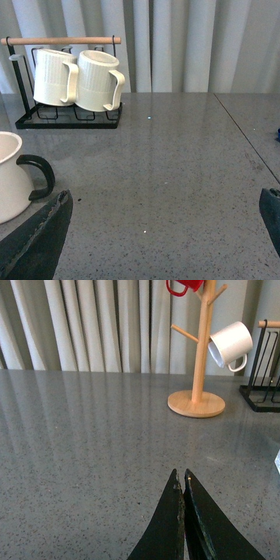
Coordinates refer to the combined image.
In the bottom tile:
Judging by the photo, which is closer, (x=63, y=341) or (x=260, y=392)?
(x=260, y=392)

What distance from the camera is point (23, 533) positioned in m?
0.247

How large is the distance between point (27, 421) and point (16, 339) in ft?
1.295

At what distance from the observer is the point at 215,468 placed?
33.4 centimetres

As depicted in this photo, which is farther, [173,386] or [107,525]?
[173,386]

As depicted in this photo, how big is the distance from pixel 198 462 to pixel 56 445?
0.229 meters

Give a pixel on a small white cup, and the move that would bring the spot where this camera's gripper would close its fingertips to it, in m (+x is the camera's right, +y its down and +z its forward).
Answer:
[231,345], offset (0.156, -0.164, 0.328)

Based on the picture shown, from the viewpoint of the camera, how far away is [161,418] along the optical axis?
0.471m

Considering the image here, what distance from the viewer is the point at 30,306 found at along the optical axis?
66.6 centimetres

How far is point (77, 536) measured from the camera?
24.1cm

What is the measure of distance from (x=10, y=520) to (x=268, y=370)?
73.0 centimetres

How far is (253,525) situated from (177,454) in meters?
0.149

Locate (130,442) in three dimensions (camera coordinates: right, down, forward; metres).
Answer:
(-0.016, 0.038, 0.396)

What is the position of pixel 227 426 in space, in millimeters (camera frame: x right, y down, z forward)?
(170, 13, 442)

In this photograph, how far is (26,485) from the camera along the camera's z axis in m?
0.310

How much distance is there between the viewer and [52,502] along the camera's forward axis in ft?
0.926

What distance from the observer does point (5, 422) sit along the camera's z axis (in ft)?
1.505

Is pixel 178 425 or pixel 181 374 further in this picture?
pixel 181 374
